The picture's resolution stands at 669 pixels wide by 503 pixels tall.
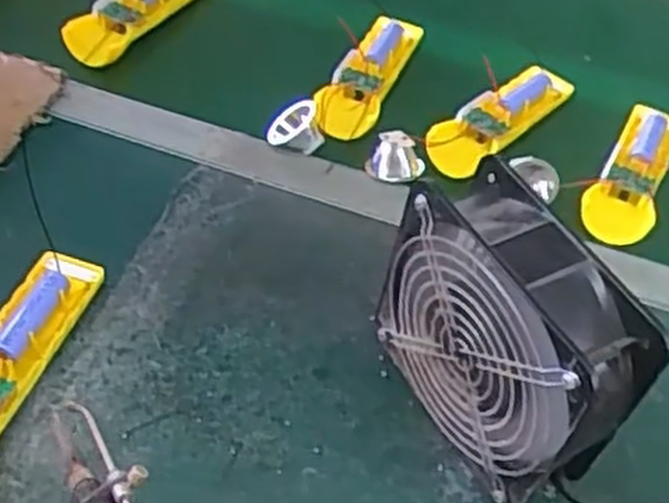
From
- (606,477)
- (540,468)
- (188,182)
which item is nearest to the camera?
(540,468)

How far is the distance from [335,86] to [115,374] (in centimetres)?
30.4

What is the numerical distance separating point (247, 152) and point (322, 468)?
0.881ft

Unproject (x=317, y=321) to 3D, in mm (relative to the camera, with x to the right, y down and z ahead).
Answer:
(-12, 46, 575)

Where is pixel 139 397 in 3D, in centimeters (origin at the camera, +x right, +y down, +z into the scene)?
(-11.9, 8.9, 52.8)

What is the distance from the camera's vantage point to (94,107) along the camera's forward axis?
0.692m

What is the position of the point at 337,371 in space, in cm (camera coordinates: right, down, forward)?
(0.2, 7.6, 55.2)

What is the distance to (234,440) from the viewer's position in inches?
20.32

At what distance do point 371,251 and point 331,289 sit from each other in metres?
0.044

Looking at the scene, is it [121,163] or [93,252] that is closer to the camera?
[93,252]

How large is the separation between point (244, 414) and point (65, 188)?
22.3 cm

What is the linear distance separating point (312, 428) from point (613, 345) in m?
0.190

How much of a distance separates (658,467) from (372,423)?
0.173 metres

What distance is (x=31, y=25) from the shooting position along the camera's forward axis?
2.489 ft

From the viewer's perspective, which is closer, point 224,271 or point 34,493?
point 34,493

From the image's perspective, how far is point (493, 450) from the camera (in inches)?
18.97

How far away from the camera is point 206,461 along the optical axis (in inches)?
19.90

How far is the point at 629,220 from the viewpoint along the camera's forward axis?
2.148 ft

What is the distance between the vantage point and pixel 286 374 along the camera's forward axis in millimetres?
548

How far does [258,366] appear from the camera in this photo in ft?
1.808

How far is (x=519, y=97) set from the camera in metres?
0.713

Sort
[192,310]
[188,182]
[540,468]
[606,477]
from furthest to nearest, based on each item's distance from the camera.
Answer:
[188,182] → [192,310] → [606,477] → [540,468]

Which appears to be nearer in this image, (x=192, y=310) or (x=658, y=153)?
(x=192, y=310)
